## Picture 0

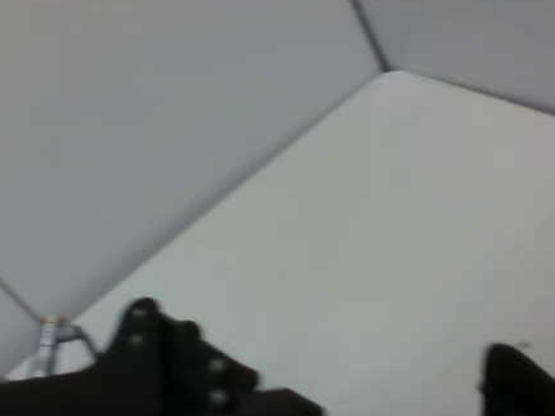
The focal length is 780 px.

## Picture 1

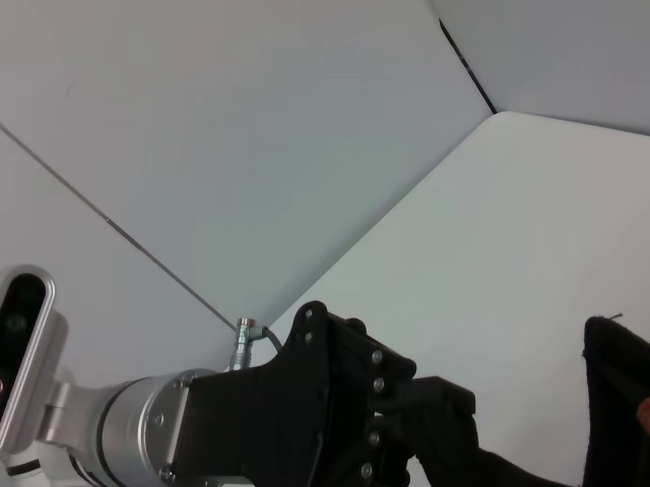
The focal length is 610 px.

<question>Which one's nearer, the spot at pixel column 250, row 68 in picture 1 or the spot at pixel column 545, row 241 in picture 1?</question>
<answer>spot at pixel column 545, row 241 in picture 1</answer>
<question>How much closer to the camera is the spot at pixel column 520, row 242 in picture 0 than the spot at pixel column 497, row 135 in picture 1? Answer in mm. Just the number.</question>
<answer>185</answer>
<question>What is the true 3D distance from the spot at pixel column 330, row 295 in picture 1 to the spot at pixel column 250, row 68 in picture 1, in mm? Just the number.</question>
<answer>252</answer>
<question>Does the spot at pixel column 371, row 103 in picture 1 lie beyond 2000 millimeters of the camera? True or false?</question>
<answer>false</answer>
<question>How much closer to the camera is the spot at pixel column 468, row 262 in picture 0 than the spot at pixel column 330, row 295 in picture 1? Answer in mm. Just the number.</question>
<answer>158</answer>
